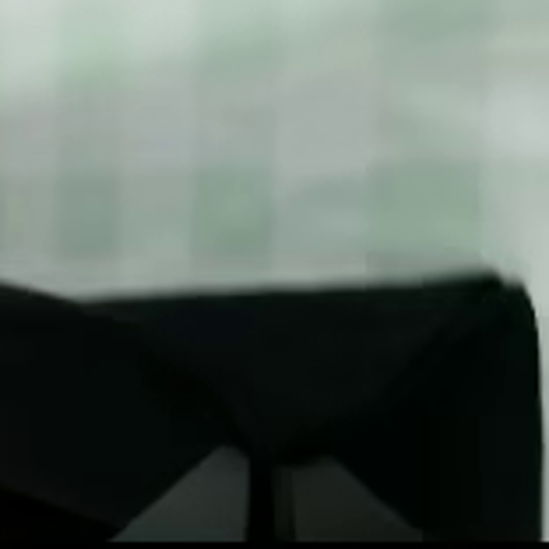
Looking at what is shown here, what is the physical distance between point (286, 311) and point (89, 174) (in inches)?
4.71

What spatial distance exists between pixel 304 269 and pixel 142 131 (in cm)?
9.6

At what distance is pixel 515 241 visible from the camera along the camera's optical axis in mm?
255

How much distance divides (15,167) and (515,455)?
0.259 m

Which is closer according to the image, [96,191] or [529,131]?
[529,131]

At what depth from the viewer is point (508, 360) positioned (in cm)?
25.5

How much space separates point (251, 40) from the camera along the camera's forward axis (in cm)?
30.4

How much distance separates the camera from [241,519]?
14.5cm

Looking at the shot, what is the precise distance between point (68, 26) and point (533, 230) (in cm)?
22.3

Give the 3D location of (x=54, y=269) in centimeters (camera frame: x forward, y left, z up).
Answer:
(37.1, 10.2, 0.2)

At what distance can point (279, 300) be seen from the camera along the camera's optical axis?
0.985 ft

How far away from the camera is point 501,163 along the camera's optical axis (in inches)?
10.05

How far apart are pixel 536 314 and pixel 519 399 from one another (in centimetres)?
2.7

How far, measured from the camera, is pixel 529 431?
0.253 m

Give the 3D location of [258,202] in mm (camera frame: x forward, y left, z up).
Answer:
(307, 6, 27)

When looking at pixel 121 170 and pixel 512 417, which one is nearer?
pixel 512 417

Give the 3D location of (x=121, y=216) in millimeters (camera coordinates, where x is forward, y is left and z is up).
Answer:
(347, 66, 25)

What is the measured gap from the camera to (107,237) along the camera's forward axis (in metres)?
0.353

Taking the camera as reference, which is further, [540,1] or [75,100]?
[75,100]

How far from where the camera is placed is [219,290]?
320 millimetres

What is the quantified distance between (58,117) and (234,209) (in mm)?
106
